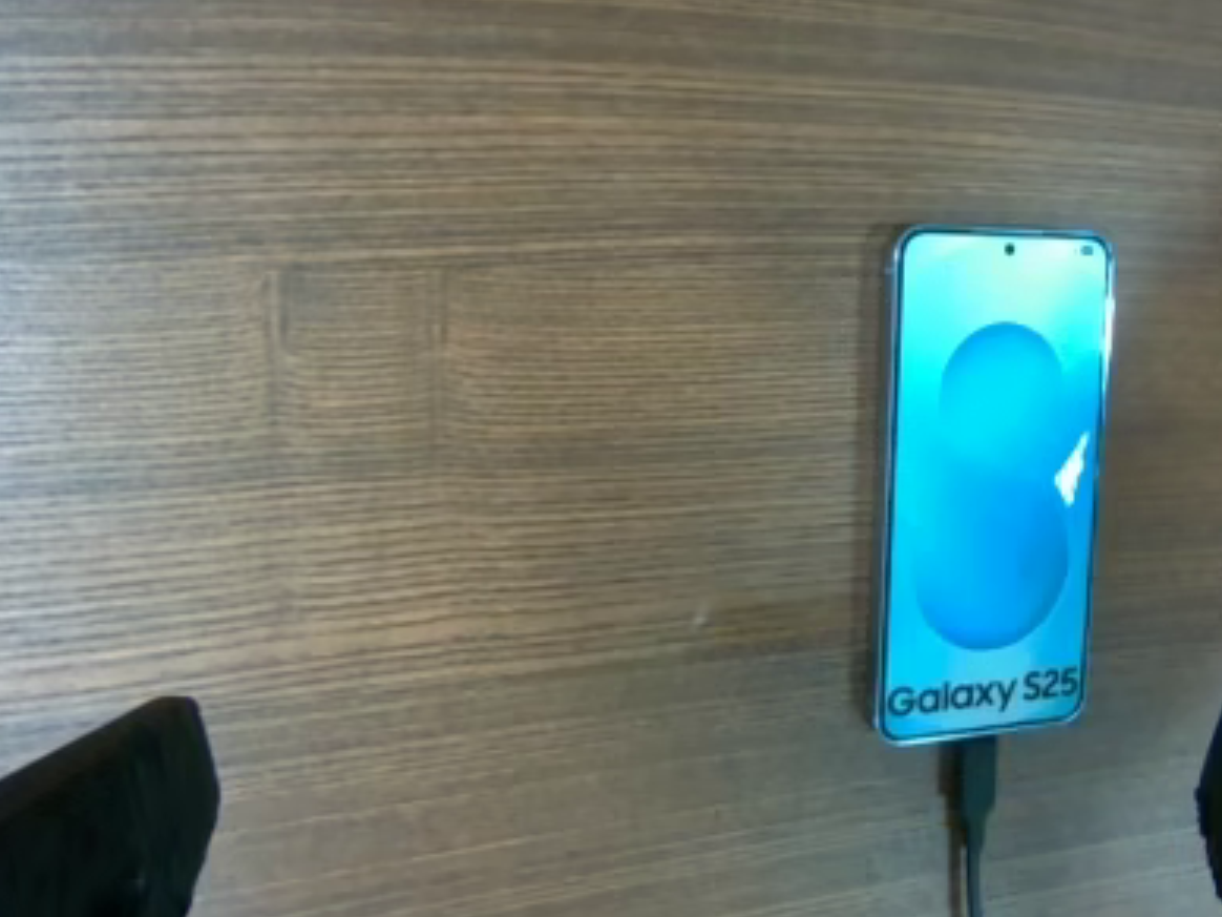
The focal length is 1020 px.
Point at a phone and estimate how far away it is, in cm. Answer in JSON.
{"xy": [999, 291], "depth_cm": 28.7}
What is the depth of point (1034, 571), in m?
0.300
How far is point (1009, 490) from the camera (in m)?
0.295
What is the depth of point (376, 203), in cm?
24.1
